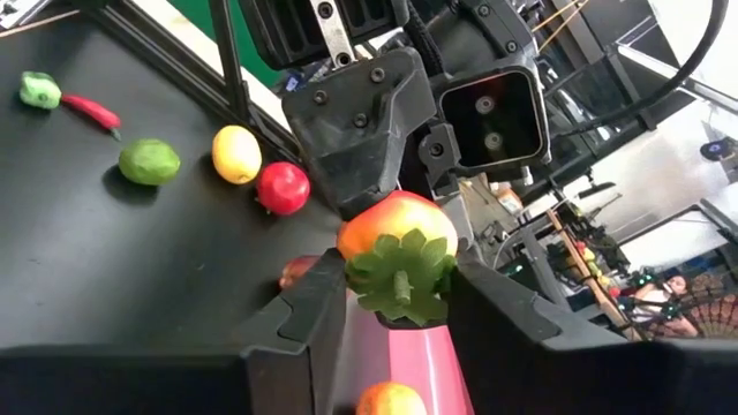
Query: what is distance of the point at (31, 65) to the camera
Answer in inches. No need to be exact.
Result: Approx. 14 in.
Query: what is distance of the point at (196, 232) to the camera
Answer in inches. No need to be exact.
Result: Approx. 15 in.
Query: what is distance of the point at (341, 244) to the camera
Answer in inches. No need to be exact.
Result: Approx. 4 in.
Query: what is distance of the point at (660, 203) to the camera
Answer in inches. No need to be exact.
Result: Approx. 180 in.
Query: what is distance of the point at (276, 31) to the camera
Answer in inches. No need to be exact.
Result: Approx. 6 in.
